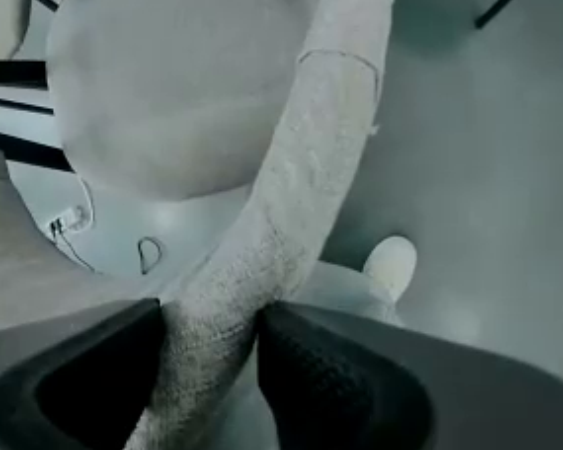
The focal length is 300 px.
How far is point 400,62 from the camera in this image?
62.5 centimetres

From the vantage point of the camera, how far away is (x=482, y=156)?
0.646 m

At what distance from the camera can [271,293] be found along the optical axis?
0.336 ft

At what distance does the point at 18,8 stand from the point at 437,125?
92.6 centimetres

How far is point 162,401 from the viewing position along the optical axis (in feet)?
0.310

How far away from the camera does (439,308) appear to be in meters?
0.749

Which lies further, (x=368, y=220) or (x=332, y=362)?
(x=368, y=220)

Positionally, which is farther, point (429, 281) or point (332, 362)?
point (429, 281)

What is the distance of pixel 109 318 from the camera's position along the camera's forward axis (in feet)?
0.247

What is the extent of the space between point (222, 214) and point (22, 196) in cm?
91.9

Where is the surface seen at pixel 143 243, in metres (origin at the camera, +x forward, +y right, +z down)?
(0.875, -0.425, 0.071)

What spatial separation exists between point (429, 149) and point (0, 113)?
5.335ft

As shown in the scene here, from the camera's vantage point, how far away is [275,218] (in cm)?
10.2

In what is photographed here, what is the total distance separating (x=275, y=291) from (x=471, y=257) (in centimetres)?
76.1

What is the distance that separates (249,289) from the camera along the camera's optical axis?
0.099 m

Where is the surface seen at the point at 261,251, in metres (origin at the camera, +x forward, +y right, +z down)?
(0.101, -0.006, 0.009)

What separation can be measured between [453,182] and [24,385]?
0.783 metres

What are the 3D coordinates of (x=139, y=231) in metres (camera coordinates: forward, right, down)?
(0.869, -0.438, 0.034)

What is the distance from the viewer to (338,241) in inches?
29.84

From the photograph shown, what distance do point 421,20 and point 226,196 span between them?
0.659 metres
